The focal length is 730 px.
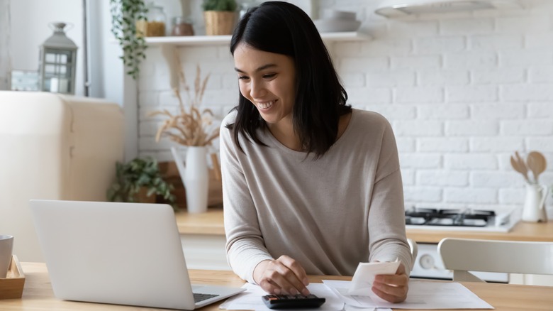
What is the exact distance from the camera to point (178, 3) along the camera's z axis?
3658mm

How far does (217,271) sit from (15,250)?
1.37m

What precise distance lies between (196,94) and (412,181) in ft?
3.65

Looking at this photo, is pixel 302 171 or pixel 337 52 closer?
pixel 302 171

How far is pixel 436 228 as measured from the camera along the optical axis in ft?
9.34

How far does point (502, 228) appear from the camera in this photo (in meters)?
2.80

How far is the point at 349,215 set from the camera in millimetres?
1958

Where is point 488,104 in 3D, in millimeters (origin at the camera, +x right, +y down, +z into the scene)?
(946, -229, 3270)

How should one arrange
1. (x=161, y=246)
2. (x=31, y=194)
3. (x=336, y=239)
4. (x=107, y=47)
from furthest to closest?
(x=107, y=47) → (x=31, y=194) → (x=336, y=239) → (x=161, y=246)

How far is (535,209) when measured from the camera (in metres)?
3.06

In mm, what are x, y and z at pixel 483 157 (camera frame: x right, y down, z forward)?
(927, 11, 3291)

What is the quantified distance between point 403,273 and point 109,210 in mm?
632

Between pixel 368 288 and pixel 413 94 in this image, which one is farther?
pixel 413 94

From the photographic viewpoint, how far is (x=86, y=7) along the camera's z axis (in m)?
3.61

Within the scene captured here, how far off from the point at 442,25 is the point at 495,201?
2.71 ft

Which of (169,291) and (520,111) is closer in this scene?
(169,291)

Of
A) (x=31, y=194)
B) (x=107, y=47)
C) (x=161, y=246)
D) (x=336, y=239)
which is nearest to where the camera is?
(x=161, y=246)

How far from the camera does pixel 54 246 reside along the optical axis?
5.03 feet

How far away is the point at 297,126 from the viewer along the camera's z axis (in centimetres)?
197

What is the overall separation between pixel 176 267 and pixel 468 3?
2.12m

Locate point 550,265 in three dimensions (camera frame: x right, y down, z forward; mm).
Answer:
(731, 294, 1957)

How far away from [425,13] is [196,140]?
121cm

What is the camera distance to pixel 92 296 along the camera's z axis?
5.02 feet
